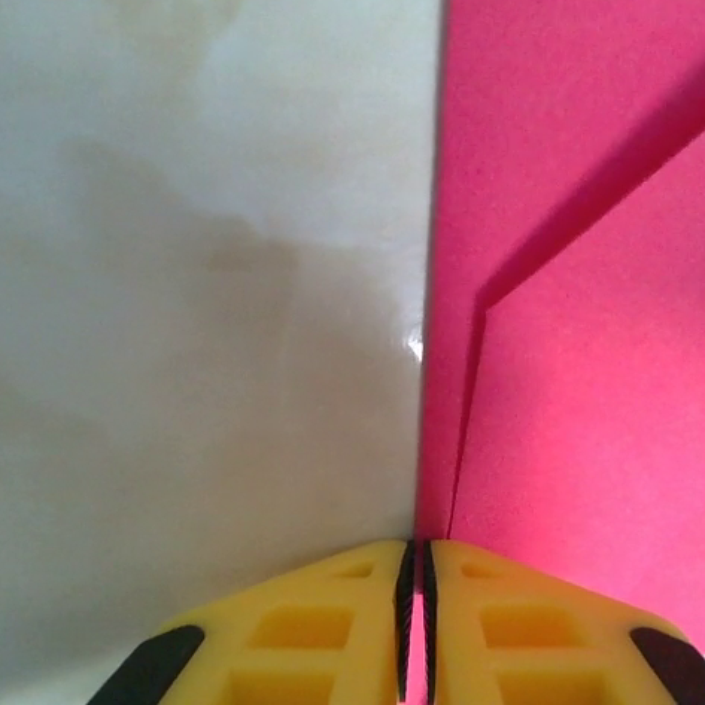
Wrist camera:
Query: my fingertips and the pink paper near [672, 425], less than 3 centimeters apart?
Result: No.
